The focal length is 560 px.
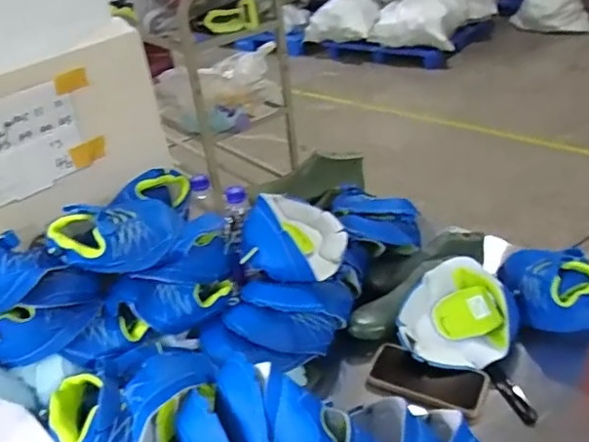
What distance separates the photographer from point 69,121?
2.664 feet

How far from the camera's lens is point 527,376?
31.63 inches

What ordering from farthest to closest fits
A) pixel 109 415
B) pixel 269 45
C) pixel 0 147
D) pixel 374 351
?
1. pixel 269 45
2. pixel 374 351
3. pixel 0 147
4. pixel 109 415

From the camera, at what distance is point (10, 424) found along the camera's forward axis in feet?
2.242

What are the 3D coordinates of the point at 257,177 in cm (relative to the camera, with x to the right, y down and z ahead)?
(-11.7, -13.9, 178.8)

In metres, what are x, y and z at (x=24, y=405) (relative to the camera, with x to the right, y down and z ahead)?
(-0.350, 0.239, 0.720)

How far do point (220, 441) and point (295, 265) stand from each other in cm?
31.0

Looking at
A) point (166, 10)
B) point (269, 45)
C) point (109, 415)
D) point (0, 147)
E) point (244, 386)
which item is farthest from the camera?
point (269, 45)

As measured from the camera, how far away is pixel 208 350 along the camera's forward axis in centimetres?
78.0

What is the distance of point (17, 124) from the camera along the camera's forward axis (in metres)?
0.753

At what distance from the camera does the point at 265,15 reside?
4.873 feet

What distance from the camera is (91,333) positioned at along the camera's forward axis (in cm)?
77.4

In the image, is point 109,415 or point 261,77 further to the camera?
point 261,77

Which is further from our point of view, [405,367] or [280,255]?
[405,367]

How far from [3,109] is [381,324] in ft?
2.002

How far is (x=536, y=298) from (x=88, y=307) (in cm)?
66.0

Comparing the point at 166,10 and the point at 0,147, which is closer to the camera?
the point at 0,147

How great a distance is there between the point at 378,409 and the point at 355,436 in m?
0.091

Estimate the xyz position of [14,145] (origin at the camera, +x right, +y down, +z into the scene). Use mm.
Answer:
(-377, -101, 757)

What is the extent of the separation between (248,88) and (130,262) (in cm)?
100.3

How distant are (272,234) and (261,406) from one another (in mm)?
300

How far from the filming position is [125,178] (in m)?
0.918

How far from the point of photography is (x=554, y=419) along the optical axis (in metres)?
0.777
